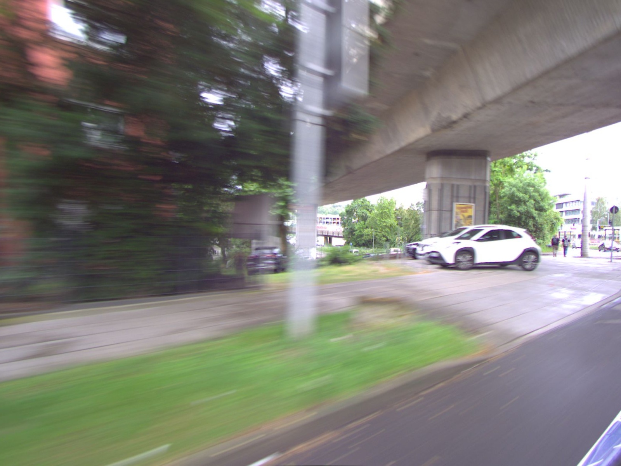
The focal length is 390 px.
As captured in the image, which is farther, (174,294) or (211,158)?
(174,294)

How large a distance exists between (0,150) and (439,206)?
21.3 metres

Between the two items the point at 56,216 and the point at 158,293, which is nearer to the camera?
the point at 56,216

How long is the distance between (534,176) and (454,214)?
22284 millimetres

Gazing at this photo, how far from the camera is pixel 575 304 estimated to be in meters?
7.56

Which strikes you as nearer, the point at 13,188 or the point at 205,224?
the point at 13,188

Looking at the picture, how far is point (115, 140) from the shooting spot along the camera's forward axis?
602 cm

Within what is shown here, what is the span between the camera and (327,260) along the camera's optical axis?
18.4 m

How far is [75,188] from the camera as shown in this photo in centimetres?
611

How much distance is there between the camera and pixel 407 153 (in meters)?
25.2

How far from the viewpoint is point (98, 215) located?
256 inches

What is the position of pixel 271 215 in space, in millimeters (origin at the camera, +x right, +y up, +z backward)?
(-2741, 1201, -27000)

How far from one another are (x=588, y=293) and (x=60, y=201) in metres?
10.9

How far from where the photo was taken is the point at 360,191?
53.8 metres

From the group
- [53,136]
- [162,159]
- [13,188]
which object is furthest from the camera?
[162,159]

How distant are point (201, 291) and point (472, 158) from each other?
20568 mm

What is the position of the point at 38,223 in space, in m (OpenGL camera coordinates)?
(-4.32, 0.14, -6.23)

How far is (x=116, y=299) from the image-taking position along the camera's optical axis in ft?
22.6

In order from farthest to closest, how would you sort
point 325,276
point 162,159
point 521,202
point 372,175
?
point 521,202 → point 372,175 → point 325,276 → point 162,159

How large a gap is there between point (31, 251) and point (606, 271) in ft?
53.2

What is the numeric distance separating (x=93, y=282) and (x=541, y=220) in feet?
153

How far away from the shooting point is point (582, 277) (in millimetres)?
10967

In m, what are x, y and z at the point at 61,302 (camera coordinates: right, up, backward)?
(-4.67, -1.25, -7.37)
